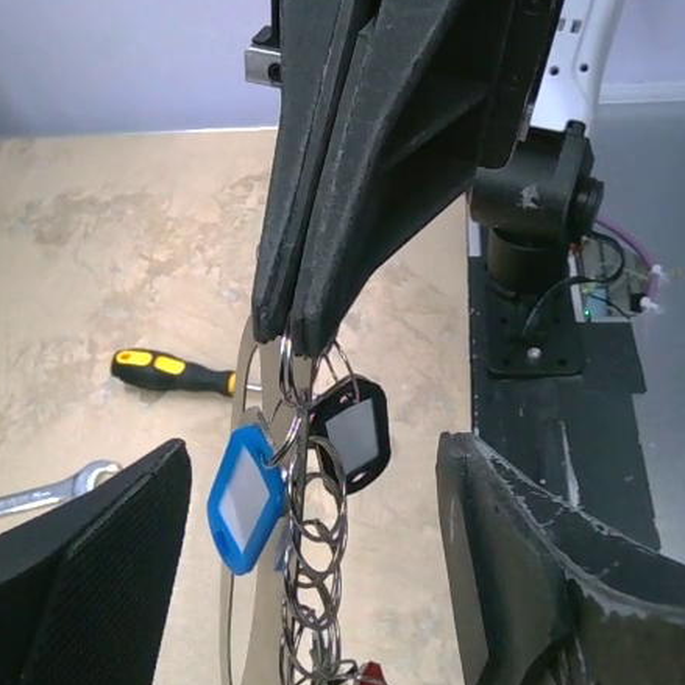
If the blue-headed key at (244,492) were pushed straight toward the black-headed key at (353,436), which way would it move from the camera's view, right or left? -> right
In the camera image, is it false that the black-headed key at (353,436) isn't on the blue-headed key at (244,492)'s right? -> yes
